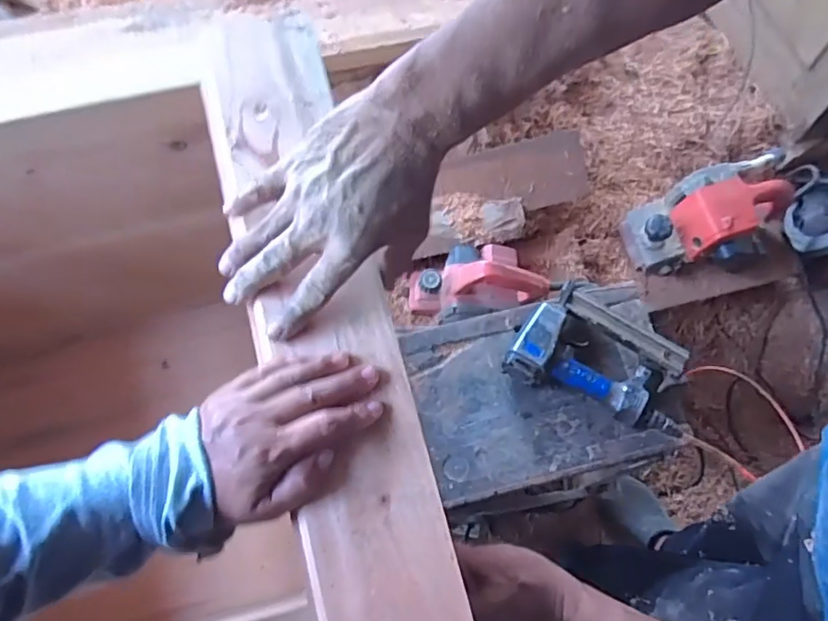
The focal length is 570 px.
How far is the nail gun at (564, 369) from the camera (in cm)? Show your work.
Edges: (504, 357), (680, 434)
Actual size ≈ 26.7 cm
Apparent size = √((680 - 504)² + (434 - 357)²) = 192 px
Distance = focal length · actual size / apparent size = 570 · 26.7 / 192 = 79.3 cm
